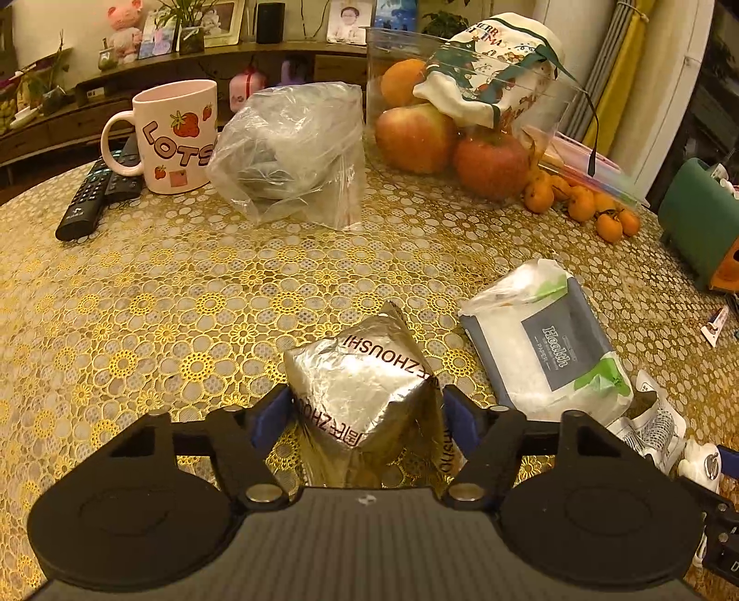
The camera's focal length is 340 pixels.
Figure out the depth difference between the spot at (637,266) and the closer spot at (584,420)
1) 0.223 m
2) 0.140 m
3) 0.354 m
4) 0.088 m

1) 0.223 m

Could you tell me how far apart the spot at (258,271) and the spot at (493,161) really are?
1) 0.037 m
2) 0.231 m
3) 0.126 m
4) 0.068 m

2) 0.231 m

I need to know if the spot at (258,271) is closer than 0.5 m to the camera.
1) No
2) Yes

2) Yes

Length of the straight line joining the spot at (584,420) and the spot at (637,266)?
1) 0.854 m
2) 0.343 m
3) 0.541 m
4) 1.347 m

2) 0.343 m

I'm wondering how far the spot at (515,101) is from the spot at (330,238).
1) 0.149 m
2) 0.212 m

2) 0.212 m

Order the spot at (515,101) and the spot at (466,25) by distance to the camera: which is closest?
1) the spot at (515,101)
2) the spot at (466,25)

1) the spot at (515,101)

